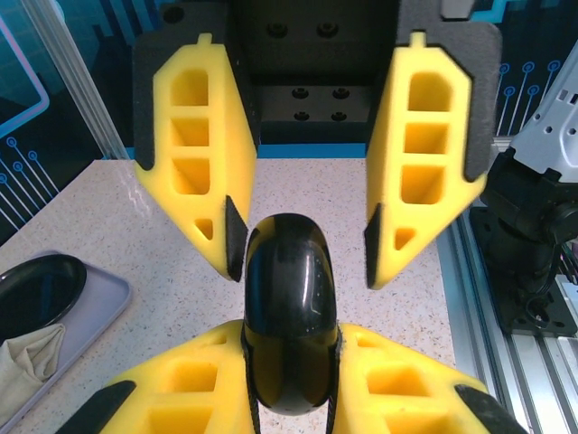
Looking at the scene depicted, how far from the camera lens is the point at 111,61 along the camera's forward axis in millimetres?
696

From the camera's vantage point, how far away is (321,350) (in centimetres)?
6.9

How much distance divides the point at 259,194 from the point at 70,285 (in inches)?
12.22

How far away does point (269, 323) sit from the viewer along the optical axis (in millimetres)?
67

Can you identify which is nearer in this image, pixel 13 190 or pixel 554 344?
pixel 554 344

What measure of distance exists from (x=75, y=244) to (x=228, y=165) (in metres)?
0.584

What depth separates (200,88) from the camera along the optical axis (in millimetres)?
99

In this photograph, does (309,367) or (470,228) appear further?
(470,228)

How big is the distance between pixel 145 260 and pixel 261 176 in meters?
0.248

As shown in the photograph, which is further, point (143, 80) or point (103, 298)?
point (103, 298)

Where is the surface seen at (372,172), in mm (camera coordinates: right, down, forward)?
(26, -14, 109)

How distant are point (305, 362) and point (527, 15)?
0.662 metres

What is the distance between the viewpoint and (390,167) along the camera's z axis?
8.8 centimetres

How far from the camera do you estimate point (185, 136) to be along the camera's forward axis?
0.100 m

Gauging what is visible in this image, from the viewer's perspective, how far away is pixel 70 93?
72.3 centimetres

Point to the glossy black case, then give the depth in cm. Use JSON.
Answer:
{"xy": [289, 285], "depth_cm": 6.9}

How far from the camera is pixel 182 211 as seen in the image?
9.3 cm

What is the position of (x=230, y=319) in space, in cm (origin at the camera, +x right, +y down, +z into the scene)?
(-7.1, 12.5, 42.6)
